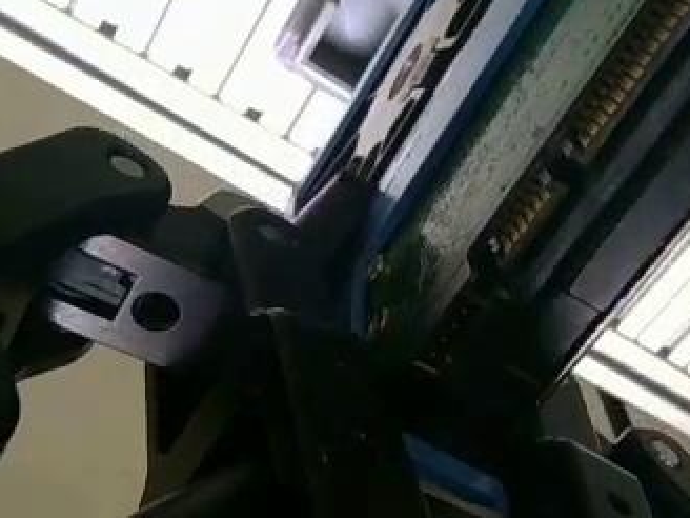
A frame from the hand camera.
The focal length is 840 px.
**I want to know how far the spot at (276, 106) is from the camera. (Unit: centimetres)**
Approximately 43.2 cm.

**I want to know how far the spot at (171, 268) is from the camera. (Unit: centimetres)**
Approximately 10.9 cm.

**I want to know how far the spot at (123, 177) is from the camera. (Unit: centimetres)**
Approximately 11.0 cm.

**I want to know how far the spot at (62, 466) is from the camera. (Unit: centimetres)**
Approximately 163.2 cm.

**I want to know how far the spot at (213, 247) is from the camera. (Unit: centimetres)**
Approximately 11.9 cm.

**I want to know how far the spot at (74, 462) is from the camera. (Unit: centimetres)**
Approximately 162.5 cm.

